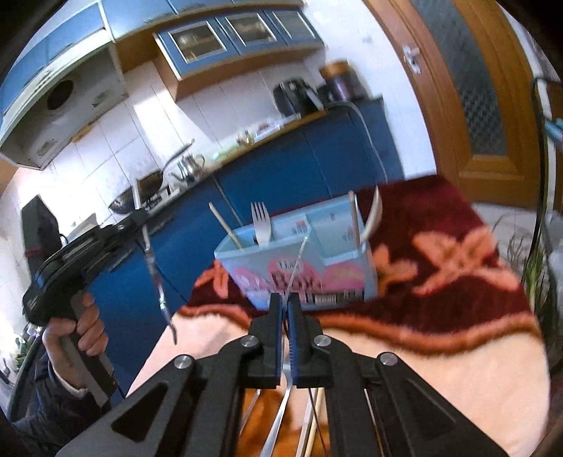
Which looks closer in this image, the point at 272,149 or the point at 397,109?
the point at 272,149

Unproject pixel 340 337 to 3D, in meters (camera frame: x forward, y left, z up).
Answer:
(0.213, -0.063, -0.101)

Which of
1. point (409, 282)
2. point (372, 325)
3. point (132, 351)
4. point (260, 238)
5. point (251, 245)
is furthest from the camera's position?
point (132, 351)

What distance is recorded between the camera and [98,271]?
0.665 ft

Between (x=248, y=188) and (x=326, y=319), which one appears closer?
(x=326, y=319)

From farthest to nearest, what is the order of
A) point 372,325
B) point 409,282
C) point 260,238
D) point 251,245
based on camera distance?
1. point 251,245
2. point 260,238
3. point 409,282
4. point 372,325

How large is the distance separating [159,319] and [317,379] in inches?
35.75

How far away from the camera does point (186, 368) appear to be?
0.063 m

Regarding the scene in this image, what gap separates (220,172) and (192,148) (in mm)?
545

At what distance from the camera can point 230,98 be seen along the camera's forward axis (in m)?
1.144

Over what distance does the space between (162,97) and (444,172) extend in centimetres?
182.4

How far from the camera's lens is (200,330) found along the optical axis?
1.085ft

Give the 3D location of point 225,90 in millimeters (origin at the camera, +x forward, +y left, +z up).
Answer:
(1113, 371, 1004)

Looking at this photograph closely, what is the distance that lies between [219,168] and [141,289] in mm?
558

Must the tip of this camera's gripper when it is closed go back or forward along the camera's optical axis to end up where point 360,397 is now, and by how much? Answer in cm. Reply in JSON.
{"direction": "back", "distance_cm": 8.0}

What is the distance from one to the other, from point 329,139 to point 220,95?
30.71 inches

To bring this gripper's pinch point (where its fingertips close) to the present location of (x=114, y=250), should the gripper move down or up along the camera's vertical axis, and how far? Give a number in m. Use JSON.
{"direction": "up", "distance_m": 0.028}

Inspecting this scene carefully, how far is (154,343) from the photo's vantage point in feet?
2.490

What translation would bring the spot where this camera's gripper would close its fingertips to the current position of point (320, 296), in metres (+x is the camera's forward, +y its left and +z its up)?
(0.124, -0.045, -0.027)

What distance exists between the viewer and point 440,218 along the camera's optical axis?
272 millimetres

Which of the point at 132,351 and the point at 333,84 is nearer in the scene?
the point at 132,351

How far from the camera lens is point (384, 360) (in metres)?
0.065

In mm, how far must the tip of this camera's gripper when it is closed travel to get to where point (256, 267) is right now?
132

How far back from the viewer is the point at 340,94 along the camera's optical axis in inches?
43.25

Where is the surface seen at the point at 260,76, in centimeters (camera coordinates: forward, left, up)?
(118.9, 15.4, 119.6)

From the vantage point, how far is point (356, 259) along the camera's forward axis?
0.211 metres

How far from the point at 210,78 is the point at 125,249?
1.036 metres
